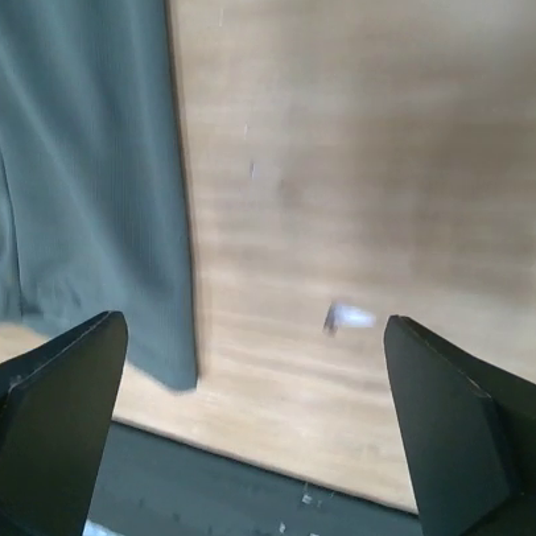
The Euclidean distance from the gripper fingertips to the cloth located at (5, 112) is 137 millimetres.
